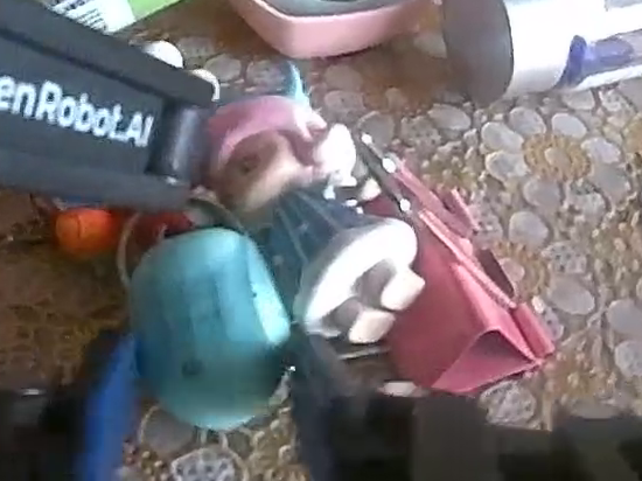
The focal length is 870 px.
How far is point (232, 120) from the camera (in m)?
0.19
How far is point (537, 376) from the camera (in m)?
0.18
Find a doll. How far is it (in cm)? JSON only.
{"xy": [341, 265], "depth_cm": 16.0}
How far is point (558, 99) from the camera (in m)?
0.25
